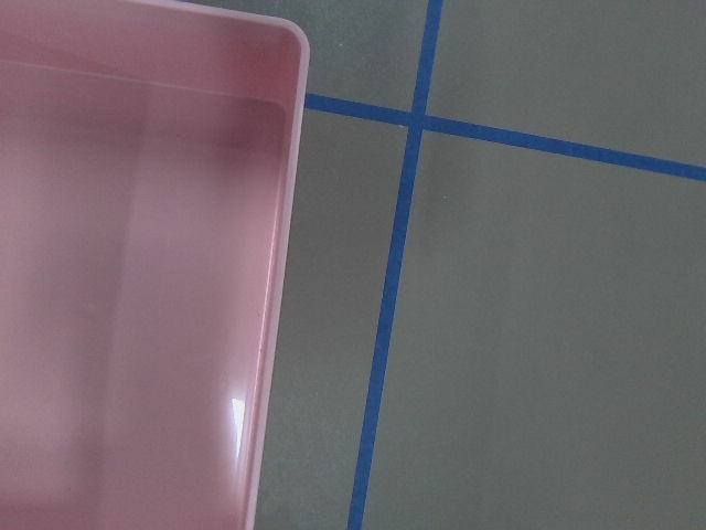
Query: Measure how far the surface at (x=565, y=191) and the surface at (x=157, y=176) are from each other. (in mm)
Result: Approximately 282 millimeters
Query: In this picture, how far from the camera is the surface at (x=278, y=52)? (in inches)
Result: Approximately 10.5 inches
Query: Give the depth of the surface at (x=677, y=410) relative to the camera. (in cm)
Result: Approximately 38.1 centimeters
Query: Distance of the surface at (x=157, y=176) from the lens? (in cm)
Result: Approximately 33.2 centimeters
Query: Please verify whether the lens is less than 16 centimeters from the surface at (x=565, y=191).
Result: No
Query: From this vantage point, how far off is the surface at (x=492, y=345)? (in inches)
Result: Approximately 14.3 inches
